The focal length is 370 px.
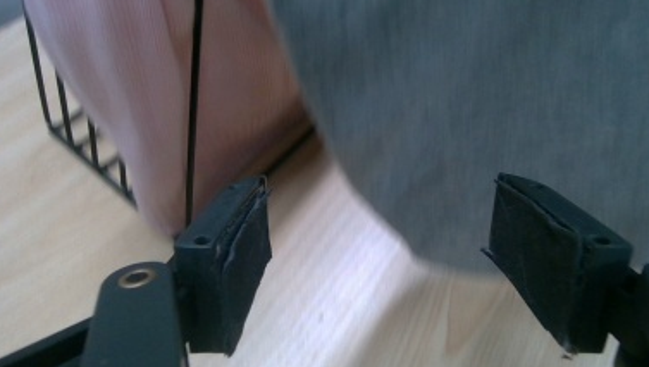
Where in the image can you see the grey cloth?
(494,93)

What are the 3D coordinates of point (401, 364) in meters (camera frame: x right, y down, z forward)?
(0.039, 0.091, 0.186)

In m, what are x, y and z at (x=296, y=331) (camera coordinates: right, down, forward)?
(-0.014, 0.078, 0.198)

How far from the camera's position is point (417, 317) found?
198mm

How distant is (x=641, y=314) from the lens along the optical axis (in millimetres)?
55

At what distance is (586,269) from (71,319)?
0.24 metres

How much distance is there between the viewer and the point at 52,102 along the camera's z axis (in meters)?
0.30

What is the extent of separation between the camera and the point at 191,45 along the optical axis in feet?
0.52

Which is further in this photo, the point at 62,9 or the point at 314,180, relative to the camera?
the point at 314,180

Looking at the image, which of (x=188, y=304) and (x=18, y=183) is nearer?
(x=188, y=304)

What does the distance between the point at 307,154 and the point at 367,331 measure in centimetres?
12.3

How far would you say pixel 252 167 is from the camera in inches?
9.53

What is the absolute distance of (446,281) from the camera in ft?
0.68

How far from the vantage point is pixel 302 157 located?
25.9 cm

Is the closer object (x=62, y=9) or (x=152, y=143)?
(x=62, y=9)

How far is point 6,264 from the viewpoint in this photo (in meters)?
0.23

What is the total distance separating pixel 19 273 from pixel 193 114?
15.0 centimetres

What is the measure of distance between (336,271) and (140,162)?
0.392ft
